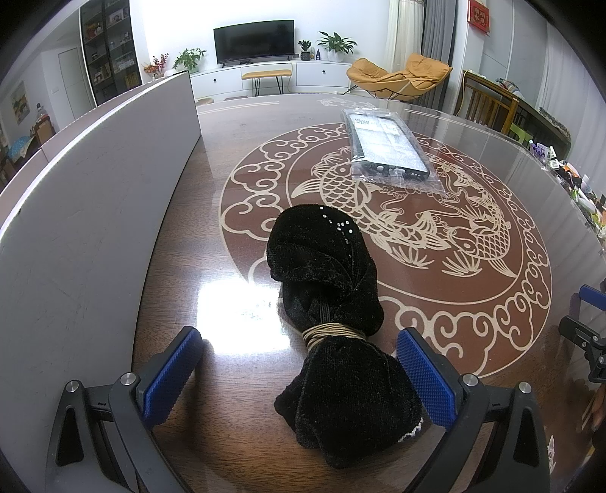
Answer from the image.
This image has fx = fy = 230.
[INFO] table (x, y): (474, 159)
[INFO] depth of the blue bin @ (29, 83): no blue bin visible
